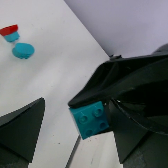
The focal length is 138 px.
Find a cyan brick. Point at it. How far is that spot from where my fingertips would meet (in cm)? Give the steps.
Where the fingertips would meet: pixel (76, 101), depth ≈ 14.9 cm
Cyan brick: pixel (91, 120), depth ≈ 13.8 cm
Ahead = object depth - fingertip depth = 13.8 - 14.9 = -1.1 cm
Right of the fingertips ≈ 1.5 cm
Down from the fingertips ≈ 1.9 cm
Total distance = √(ahead² + right² + down²) = √((-1.1)² + 1.5² + 1.9²) = 2.7 cm
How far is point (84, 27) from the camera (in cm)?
76.2
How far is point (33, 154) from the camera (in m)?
0.12
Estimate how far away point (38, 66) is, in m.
0.49
